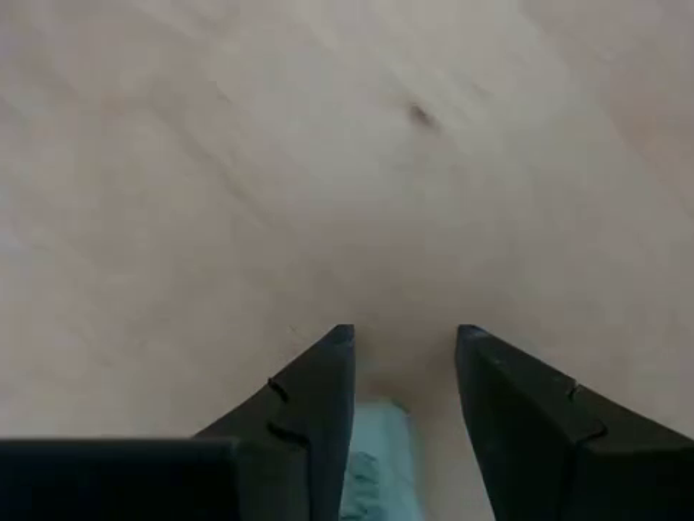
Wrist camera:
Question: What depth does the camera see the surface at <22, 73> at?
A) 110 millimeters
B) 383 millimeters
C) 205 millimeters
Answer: A

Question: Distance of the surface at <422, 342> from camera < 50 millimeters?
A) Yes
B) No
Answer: B

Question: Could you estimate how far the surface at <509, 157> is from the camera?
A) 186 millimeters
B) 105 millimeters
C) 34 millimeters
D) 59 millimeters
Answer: B

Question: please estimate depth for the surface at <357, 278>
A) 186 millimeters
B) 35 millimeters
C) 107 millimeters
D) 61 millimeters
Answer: C

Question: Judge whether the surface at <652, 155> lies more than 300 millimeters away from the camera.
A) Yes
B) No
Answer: B

